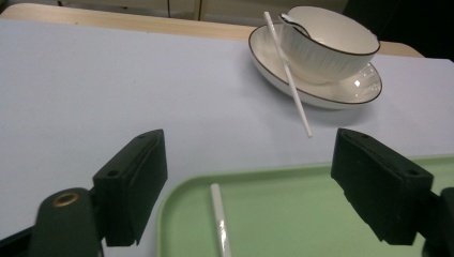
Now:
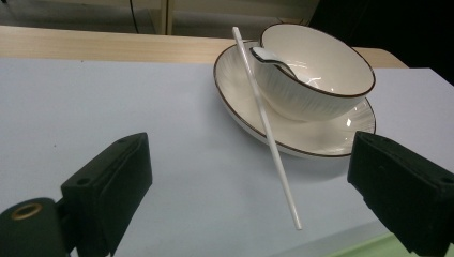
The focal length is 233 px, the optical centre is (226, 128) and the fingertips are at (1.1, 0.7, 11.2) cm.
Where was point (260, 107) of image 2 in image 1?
[284, 64]
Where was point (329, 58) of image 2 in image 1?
[343, 32]
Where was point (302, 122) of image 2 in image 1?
[319, 85]
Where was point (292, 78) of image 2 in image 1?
[310, 39]
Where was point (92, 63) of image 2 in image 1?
[155, 35]
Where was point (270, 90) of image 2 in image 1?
[292, 53]
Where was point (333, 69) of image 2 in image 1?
[346, 39]
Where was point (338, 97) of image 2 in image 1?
[347, 55]
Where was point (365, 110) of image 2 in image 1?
[373, 75]
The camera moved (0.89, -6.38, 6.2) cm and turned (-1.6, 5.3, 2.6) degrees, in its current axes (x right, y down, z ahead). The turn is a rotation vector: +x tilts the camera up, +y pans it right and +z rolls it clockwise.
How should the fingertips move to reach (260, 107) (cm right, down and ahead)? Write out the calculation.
Match in image 1: (284, 64)
Lens distortion: small
Corrected for the turn = (284, 64) rotated by (1.6, -5.3, -2.6) degrees = (259, 56)
Disparity in y = 56 - 107 = -51 px
Pixels from centre = 56 - 128 = -72 px
Depth = (focal length * move down - pixels from centre * move ahead) / disparity = (233 * (-6.38) - (-72) * 6.2) / (-51) = (-1486.54 - (-446.4)) / (-51) = -1040.14 / (-51) = 20.4 cm
Right of the camera = (x - centre x) * depth / focal length = (260 - 226) * 20.4 / 233 = 3.0 cm
Down from the camera = (y - centre y) * depth / focal length = (107 - 128) * 20.4 / 233 = -1.8 cm
From the fingertips = (right, down, depth) - fingertips = (3.0, -1.8, 20.4) - (1.1, 0.7, 11.2) = (1.9, -2.5, 9.2) cm
If I closed now, would that point be between the fingertips? no
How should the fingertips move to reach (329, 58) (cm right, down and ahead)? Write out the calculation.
Match in image 1: (343, 32)
Lens distortion: small
Corrected for the turn = (343, 32) rotated by (1.6, -5.3, -2.6) degrees = (314, 24)
Disparity in y = 24 - 58 = -34 px
Pixels from centre = 24 - 128 = -104 px
Depth = (focal length * move down - pixels from centre * move ahead) / disparity = (233 * (-6.38) - (-104) * 6.2) / (-34) = (-1486.54 - (-644.8)) / (-34) = -841.74 / (-34) = 24.8 cm
Right of the camera = (x - centre x) * depth / focal length = (329 - 226) * 24.8 / 233 = 11.0 cm
Down from the camera = (y - centre y) * depth / focal length = (58 - 128) * 24.8 / 233 = -7.5 cm
From the fingertips = (right, down, depth) - fingertips = (11.0, -7.5, 24.8) - (1.1, 0.7, 11.2) = (9.9, -8.2, 13.6) cm
If I closed now, would that point be between the fingertips? no
